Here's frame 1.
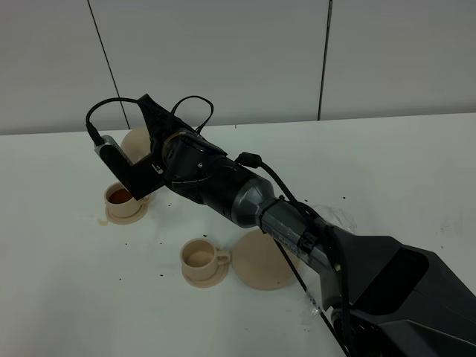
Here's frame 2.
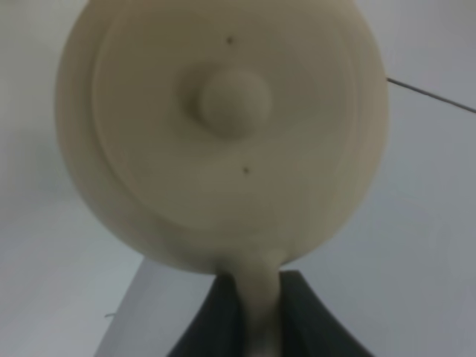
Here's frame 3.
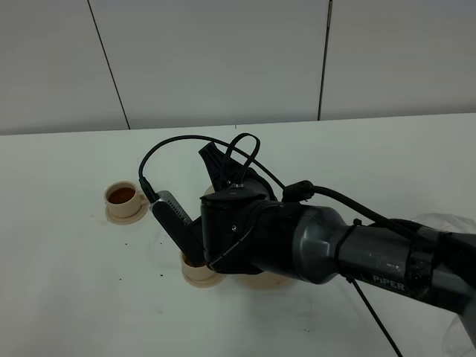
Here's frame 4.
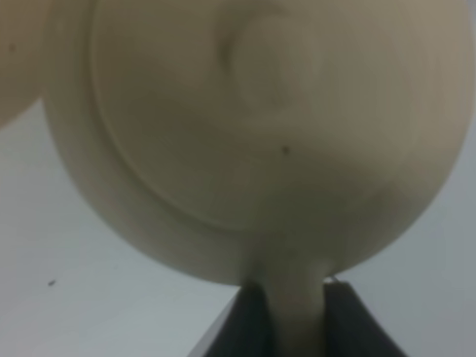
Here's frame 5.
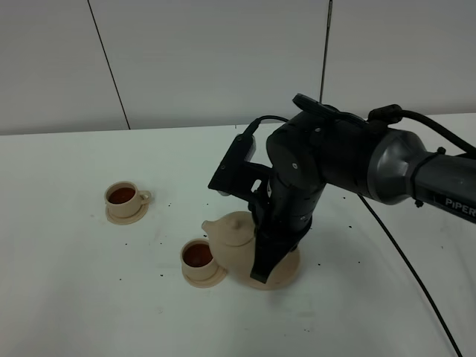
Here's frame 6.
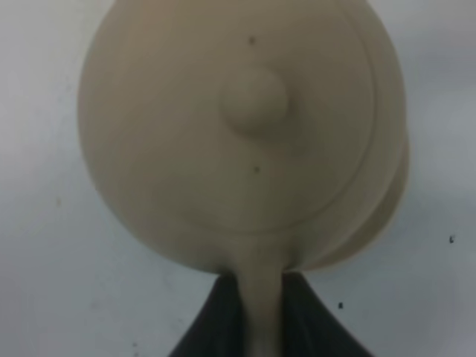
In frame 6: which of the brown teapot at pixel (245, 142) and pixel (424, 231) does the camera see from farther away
pixel (424, 231)
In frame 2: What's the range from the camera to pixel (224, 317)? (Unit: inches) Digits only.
3.6
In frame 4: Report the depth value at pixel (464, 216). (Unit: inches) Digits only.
19.5
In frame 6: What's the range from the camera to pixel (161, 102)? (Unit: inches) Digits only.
5.4
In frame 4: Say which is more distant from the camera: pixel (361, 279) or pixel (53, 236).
pixel (361, 279)
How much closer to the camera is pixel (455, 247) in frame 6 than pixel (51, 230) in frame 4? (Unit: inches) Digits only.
1.8
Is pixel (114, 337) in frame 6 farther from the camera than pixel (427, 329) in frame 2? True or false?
False.
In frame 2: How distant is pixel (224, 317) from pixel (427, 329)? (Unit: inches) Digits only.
9.8
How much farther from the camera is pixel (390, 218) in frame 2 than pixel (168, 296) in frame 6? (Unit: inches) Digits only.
2.8
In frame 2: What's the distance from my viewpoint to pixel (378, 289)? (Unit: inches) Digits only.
12.0
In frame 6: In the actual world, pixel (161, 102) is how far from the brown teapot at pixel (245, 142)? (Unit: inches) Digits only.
1.1
